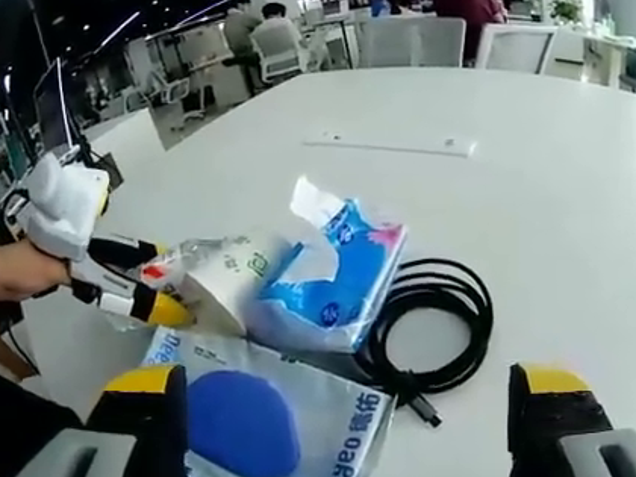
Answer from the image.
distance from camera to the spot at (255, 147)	62.4cm
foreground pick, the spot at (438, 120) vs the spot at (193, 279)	the spot at (193, 279)
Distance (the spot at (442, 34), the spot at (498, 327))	106.9cm
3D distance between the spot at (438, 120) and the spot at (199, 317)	51.4cm
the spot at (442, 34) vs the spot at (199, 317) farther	the spot at (442, 34)
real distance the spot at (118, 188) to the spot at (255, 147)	38.5cm
